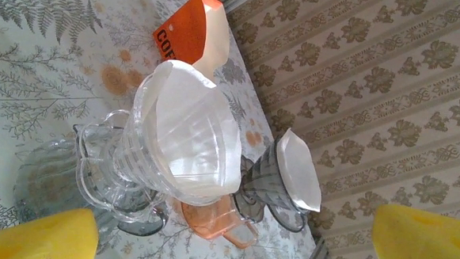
In the pointing direction, the distance still to close between the jaws and the handle at <228, 234> is 256mm.
To face the handle at <228, 234> head-on, the hand should translate 3mm left and 293mm down.
